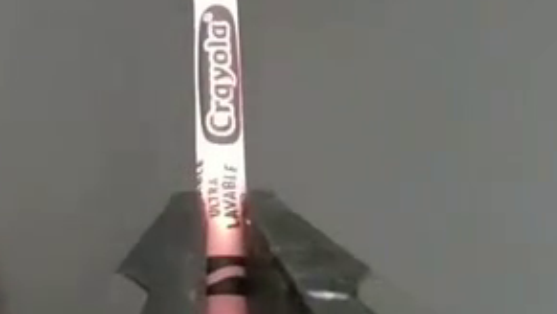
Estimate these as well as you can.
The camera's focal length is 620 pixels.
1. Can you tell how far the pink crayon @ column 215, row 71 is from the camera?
About 11.8 centimetres
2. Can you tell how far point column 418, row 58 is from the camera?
About 20.7 centimetres
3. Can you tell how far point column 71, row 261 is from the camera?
About 16.3 centimetres
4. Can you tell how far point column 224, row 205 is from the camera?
About 11.0 centimetres
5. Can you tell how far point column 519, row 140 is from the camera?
About 20.9 centimetres
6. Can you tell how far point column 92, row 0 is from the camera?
About 18.2 centimetres
